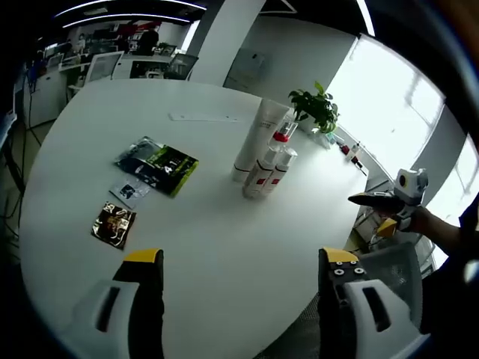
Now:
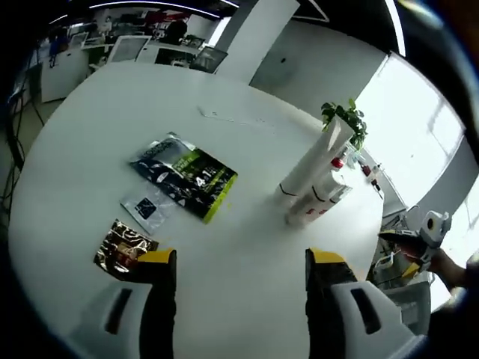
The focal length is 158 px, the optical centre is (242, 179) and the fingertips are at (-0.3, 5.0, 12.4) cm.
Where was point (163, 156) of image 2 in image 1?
[139, 154]
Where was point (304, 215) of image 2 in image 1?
[256, 185]
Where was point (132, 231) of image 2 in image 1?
[118, 208]
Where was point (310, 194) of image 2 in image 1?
[256, 166]
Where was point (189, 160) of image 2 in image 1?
[159, 155]
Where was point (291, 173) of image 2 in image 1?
[240, 152]
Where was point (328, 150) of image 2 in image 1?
[265, 127]
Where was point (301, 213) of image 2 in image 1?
[253, 184]
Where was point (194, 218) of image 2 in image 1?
[163, 194]
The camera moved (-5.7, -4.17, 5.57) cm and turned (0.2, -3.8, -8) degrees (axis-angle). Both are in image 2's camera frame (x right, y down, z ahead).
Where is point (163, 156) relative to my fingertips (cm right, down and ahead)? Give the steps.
Match in image 1: (139, 154)
Lens distortion: too large to triangulate
Depth by eye ≈ 23.4 cm
Right of the camera ≈ -13.0 cm
Down from the camera ≈ -3.8 cm
From the fingertips = (right, down, depth) − fingertips = (-13.0, -3.8, 23.4) − (-0.3, 5.0, 12.4) = (-12.7, -8.8, 11.0) cm
If I closed now, would that point be between the fingertips? no
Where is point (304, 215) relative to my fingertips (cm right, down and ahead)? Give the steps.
Match in image 1: (256, 185)
Lens distortion: too large to triangulate
Depth by eye ≈ 24.4 cm
Right of the camera ≈ 10.2 cm
Down from the camera ≈ 6.0 cm
From the fingertips = (right, down, depth) − fingertips = (10.2, 6.0, 24.4) − (-0.3, 5.0, 12.4) = (10.5, 1.0, 12.0) cm
If I closed now, would that point be between the fingertips? no
